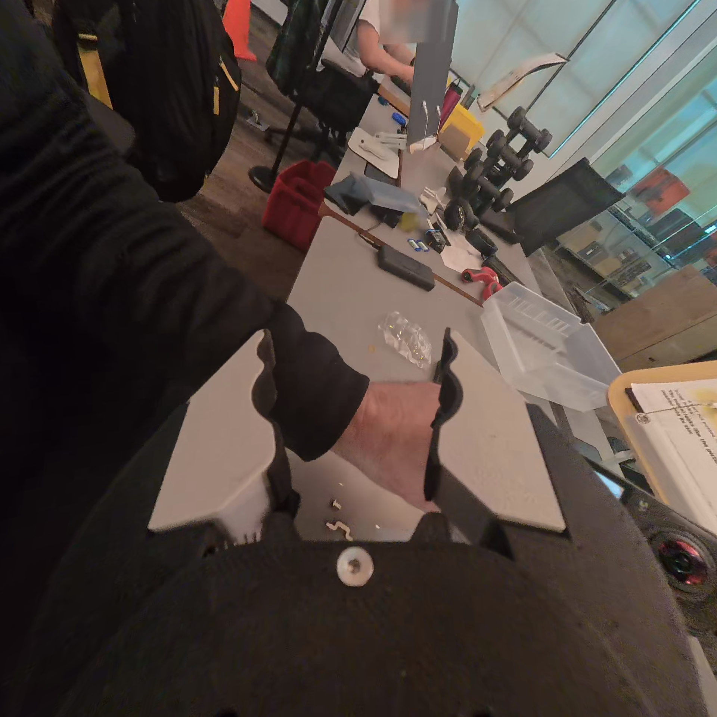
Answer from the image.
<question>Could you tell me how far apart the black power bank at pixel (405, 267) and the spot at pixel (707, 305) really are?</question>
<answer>3.322 meters</answer>
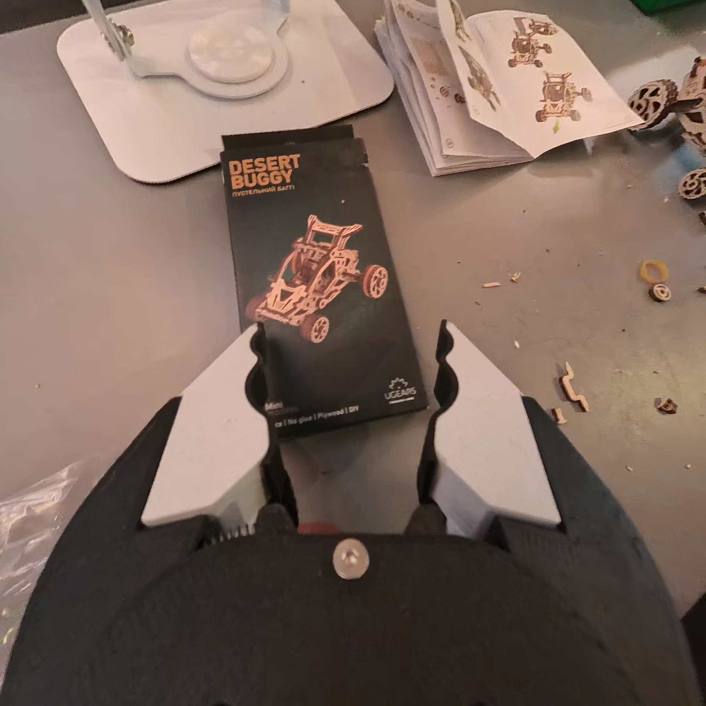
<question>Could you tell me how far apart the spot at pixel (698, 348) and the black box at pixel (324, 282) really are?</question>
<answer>0.267 meters</answer>
